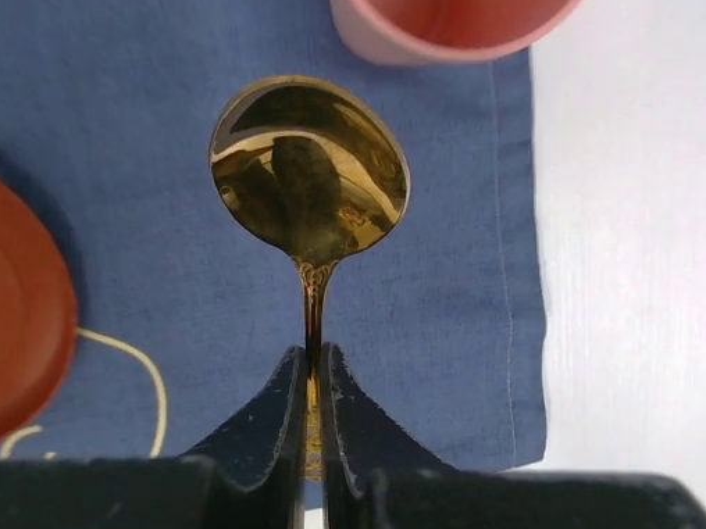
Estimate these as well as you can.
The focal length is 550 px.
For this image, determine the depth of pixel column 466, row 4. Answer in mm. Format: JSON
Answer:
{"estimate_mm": 261}
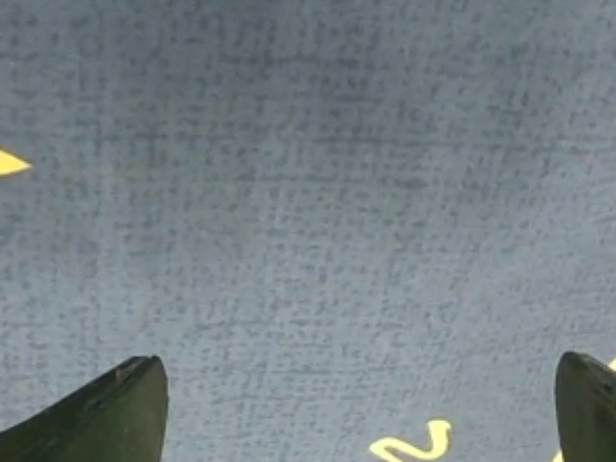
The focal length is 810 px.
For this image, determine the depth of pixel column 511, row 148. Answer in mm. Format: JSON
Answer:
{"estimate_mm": 174}
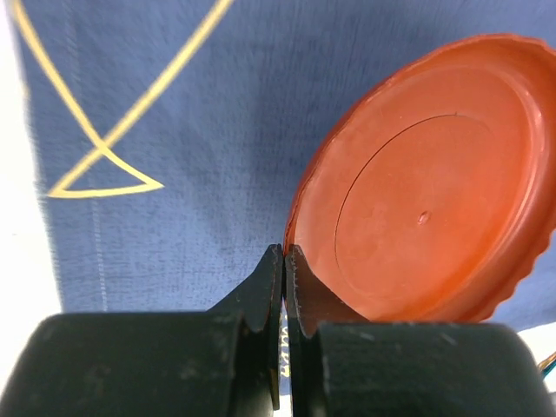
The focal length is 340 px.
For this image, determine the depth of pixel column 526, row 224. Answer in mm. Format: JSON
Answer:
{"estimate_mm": 198}
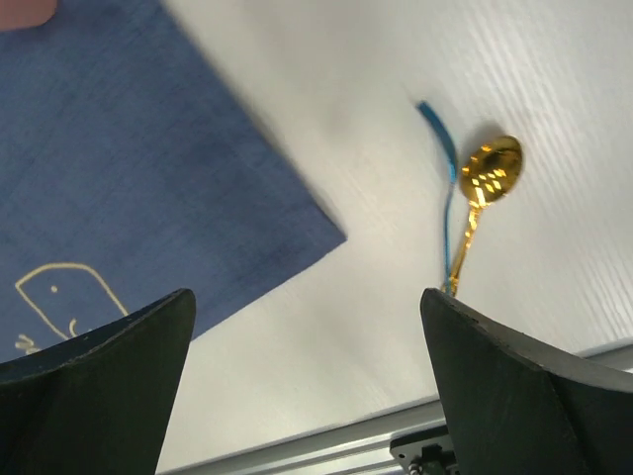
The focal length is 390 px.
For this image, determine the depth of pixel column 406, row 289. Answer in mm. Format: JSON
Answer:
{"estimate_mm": 306}
